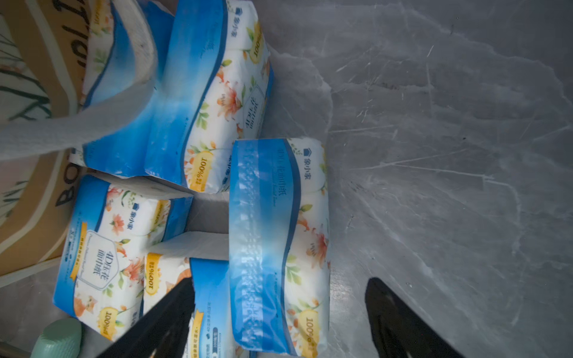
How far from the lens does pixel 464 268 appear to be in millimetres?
191

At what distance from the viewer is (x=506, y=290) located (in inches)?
7.28

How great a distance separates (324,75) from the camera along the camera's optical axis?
0.220 m

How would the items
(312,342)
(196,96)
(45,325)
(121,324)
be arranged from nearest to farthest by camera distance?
1. (312,342)
2. (196,96)
3. (121,324)
4. (45,325)

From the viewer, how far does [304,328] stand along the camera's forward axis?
129 mm

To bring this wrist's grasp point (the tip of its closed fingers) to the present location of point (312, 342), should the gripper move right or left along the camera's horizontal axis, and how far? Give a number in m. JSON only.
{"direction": "right", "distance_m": 0.020}

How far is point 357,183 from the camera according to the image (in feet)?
0.694

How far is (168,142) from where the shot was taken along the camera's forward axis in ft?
0.496

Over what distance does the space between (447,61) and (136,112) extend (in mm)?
274

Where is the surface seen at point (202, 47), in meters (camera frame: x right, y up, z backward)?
(-0.058, 0.089, -0.150)

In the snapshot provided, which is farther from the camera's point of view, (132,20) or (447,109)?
(447,109)

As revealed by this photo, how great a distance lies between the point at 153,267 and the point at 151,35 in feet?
0.567

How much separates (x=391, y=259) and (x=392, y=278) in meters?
0.019

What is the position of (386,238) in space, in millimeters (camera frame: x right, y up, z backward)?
(108, -60, -205)

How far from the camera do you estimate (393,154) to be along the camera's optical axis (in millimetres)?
205

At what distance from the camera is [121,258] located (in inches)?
7.04

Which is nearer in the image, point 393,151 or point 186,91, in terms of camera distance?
point 186,91

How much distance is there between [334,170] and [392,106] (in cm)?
8.4

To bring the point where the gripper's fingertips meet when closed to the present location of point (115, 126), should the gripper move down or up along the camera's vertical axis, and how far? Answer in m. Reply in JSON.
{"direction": "up", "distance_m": 0.077}

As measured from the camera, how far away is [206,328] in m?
0.164

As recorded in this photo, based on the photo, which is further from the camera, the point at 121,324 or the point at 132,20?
the point at 121,324

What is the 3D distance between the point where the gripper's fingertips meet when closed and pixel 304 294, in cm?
4.2

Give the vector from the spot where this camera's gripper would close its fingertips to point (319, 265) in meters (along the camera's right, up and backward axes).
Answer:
(0.024, -0.004, -0.034)

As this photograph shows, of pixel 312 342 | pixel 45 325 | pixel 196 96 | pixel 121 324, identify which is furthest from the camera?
pixel 45 325

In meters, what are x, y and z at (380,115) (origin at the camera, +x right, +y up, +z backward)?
(0.103, 0.058, -0.208)

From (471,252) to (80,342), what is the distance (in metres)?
0.492

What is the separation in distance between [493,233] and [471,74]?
142 millimetres
